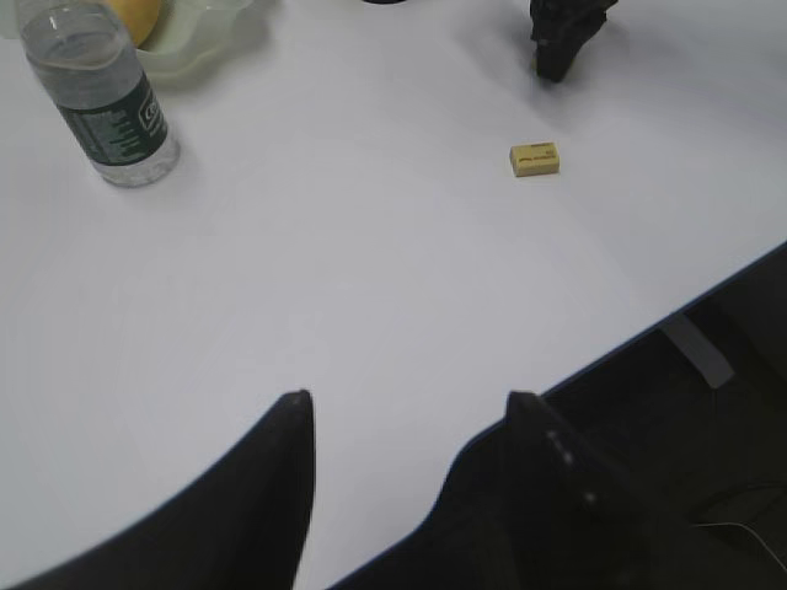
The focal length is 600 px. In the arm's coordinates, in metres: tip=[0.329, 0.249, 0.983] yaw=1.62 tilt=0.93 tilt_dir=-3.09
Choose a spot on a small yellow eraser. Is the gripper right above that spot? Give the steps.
Small yellow eraser: at (536, 159)
Where the gripper would land: (394, 576)
Gap right in the picture ≈ 0.100 m
Gap up in the picture ≈ 0.272 m
Picture right, in the arm's axes = (cos(yaw), sin(yaw)) = (cos(1.62), sin(1.62)) = (-0.049, 0.999)
Picture up, in the arm's axes = (-sin(yaw), cos(yaw)) = (-0.999, -0.049)
Move = gap right × picture right + gap up × picture up = 0.100 × (-0.049, 0.999) + 0.272 × (-0.999, -0.049) = (-0.277, 0.087) m
Goal = tip + move = (0.329, 0.249) + (-0.277, 0.087) = (0.052, 0.336) m
Distance to move = √((-0.277)² + 0.087²) = 0.290 m
Lined up (within 0.02 m)? 0.290 ≥ 0.02, so no
